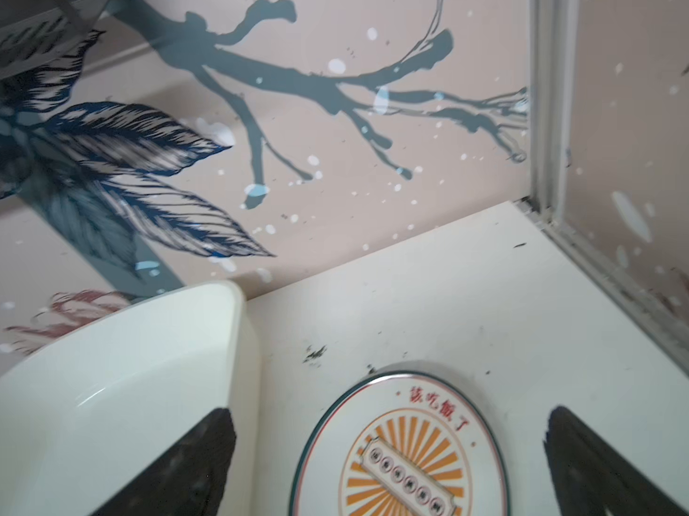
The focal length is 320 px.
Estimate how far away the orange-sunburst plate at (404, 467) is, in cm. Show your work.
Real span ≈ 17.8 cm
Edge pixels: (304, 449), (497, 449)
Span in the image = 497 - 304 = 193 px
Depth = focal length × real span / span in the image = 320 × 17.8 / 193 = 29.5 cm
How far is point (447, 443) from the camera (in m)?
0.28
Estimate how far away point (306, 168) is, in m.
0.43
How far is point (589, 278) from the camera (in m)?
0.37
